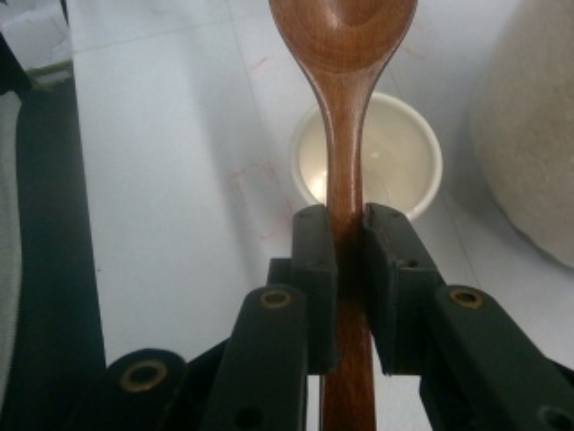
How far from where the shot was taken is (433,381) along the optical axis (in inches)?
2.66

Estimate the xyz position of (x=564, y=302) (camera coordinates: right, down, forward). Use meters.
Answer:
(0.152, 0.048, 0.203)

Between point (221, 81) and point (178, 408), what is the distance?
229mm

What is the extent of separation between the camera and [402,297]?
0.070 metres

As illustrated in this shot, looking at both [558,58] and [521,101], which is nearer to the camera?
[558,58]

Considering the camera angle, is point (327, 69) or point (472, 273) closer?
point (327, 69)

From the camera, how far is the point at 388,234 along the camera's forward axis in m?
0.080

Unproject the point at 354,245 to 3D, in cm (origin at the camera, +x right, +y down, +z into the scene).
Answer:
(1.6, 0.7, 9.0)

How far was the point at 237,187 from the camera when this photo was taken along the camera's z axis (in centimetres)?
23.0

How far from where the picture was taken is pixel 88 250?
8.84 inches

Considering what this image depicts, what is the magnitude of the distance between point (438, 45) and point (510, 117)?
0.116 meters

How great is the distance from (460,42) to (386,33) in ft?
0.677

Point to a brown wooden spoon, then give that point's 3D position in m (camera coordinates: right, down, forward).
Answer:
(347, 99), at (0.015, -0.028, 0.093)

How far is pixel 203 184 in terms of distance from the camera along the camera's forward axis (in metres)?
0.232

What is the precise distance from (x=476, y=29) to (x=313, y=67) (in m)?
0.229

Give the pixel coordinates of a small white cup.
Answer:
(368, 160)

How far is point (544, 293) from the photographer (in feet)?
0.672

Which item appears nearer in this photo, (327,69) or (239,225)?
(327,69)

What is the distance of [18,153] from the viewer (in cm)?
30.1
